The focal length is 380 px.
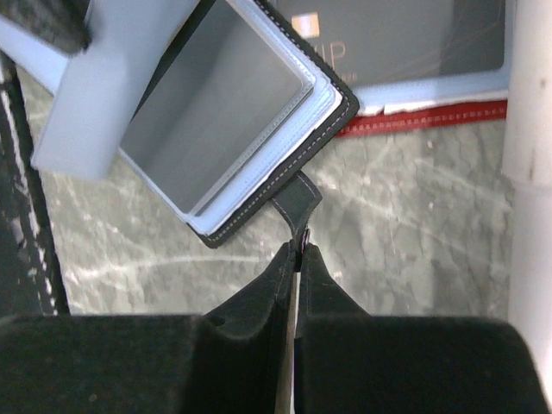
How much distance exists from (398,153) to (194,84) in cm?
9.5

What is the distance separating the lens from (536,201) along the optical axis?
0.354 ft

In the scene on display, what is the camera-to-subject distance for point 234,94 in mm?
163

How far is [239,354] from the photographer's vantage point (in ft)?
0.148

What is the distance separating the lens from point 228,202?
0.181m

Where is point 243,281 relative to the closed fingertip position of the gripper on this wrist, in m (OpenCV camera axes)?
(-0.027, 0.023, 0.058)

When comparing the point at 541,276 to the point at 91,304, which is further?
the point at 91,304

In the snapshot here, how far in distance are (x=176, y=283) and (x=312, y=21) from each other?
15.3cm

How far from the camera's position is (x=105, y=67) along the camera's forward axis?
0.411 ft

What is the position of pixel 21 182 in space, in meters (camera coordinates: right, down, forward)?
(-0.138, -0.013, 0.217)

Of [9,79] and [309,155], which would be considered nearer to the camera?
[309,155]

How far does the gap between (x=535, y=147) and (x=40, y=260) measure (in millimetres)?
255

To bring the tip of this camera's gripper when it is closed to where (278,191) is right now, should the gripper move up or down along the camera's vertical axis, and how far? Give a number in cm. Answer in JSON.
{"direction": "up", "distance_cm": 2.5}

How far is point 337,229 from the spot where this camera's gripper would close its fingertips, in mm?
42

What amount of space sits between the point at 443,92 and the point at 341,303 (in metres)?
0.105

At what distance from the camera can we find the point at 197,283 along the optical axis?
0.703ft

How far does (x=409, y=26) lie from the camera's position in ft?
0.459

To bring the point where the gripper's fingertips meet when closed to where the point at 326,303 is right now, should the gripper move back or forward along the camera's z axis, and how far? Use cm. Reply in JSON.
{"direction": "back", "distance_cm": 6.4}

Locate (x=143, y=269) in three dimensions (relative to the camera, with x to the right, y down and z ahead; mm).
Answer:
(-74, 35, 219)

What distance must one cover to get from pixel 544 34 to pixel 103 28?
0.415 ft

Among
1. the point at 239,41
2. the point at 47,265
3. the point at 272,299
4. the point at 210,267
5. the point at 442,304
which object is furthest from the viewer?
the point at 47,265

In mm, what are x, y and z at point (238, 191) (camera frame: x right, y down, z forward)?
(-17, -7, 178)

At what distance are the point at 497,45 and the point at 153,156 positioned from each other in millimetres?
156

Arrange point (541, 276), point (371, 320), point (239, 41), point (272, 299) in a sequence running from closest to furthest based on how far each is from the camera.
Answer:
point (371, 320), point (272, 299), point (541, 276), point (239, 41)

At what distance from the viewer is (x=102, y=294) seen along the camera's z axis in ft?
0.761

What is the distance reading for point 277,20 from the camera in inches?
5.89

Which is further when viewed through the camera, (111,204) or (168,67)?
(111,204)
